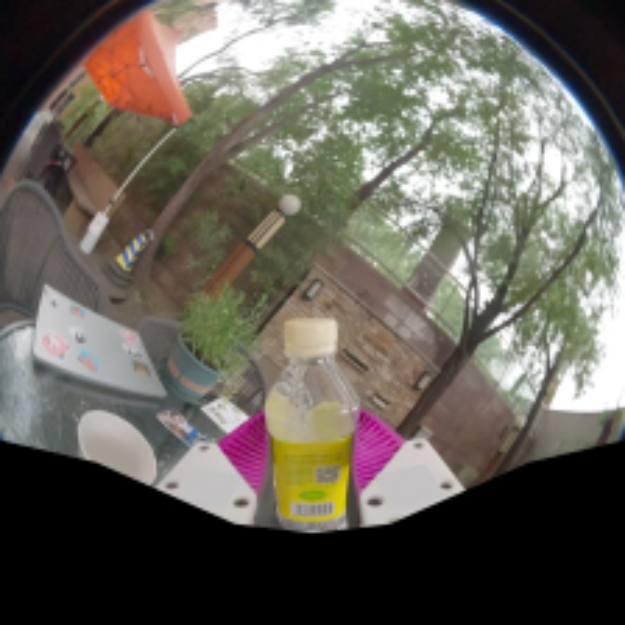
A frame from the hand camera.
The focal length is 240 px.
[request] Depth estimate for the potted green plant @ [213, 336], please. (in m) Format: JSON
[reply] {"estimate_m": 0.488}
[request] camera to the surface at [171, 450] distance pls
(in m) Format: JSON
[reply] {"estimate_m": 0.307}
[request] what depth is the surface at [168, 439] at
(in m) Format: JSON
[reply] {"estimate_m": 0.326}
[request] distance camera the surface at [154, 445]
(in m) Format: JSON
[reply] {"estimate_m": 0.283}
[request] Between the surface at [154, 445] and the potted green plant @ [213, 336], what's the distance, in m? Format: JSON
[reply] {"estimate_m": 0.266}
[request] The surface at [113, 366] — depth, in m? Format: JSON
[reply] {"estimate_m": 0.315}
